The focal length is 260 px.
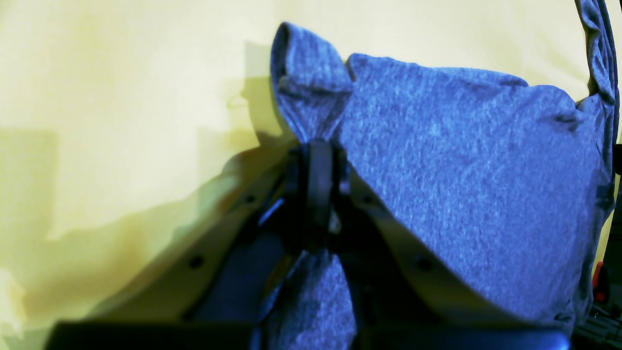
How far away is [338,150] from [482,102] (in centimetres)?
16.2

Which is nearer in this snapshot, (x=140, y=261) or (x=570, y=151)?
(x=140, y=261)

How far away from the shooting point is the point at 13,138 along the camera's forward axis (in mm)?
83

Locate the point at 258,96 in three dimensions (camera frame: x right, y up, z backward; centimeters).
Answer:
(-2.7, 3.8, -12.3)

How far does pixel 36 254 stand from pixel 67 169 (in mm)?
31

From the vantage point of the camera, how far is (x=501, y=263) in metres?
0.225

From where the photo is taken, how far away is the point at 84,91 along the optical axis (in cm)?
9.2

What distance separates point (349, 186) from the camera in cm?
9.6

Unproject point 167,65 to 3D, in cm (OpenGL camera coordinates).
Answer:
(-5.9, 4.5, -10.4)

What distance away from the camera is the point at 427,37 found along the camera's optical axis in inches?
7.29

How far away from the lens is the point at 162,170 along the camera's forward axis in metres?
0.106

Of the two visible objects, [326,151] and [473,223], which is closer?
[326,151]

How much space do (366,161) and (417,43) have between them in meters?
0.098

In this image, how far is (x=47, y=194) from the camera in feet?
0.288

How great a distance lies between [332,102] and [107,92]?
90mm

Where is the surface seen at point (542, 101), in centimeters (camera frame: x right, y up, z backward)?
(21.0, 7.1, -24.2)

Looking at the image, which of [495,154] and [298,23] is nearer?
[298,23]

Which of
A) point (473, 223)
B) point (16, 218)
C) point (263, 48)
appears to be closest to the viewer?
point (16, 218)

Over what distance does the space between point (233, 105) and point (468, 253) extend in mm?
198

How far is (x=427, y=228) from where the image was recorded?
0.180 m

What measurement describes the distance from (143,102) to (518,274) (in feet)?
1.016

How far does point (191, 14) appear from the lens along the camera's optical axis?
0.355 ft

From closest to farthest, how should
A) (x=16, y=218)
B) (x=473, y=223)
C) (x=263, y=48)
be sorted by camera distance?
(x=16, y=218)
(x=263, y=48)
(x=473, y=223)
